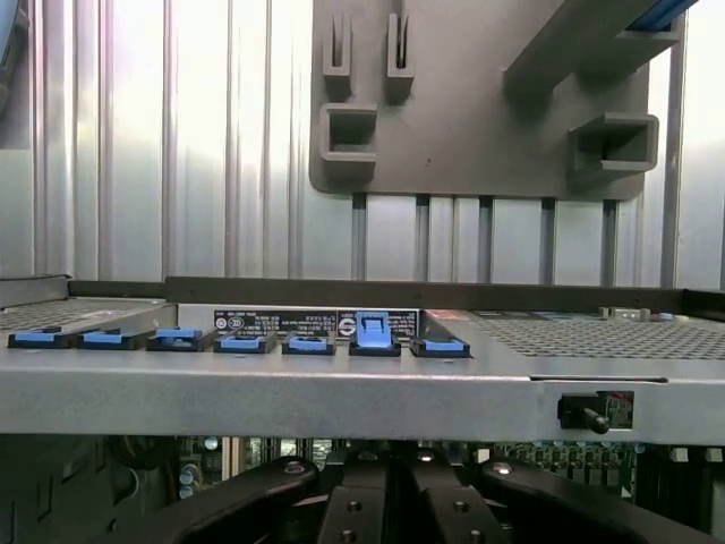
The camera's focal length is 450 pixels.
(1) How much distance separates the camera from the spot at (44, 272)? Use centimeters.
Solution: 27.3 centimeters
(2) Which one is more distant from the lens: the spot at (237, 256) or the spot at (433, 354)?
Solution: the spot at (237, 256)
(3) Depth-wise, which is further back, the spot at (265, 348) or the spot at (101, 34)?
Solution: the spot at (101, 34)
